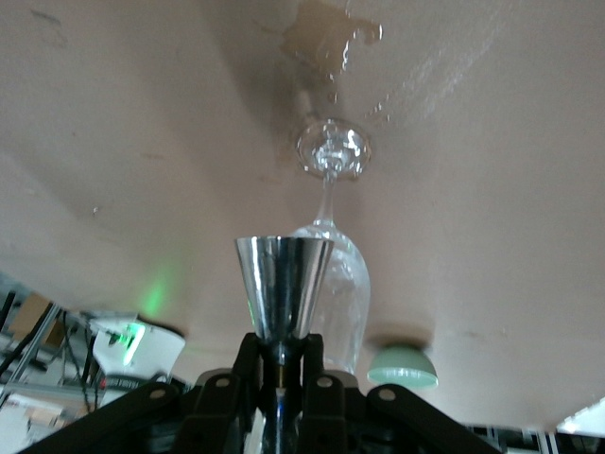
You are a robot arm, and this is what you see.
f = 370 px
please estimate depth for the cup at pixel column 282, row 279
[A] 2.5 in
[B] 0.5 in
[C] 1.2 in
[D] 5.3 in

[D]

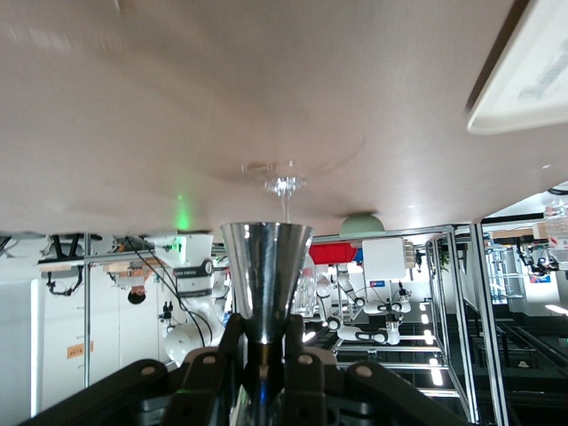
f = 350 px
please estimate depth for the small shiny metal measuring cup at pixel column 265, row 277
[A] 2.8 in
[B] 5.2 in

[B]

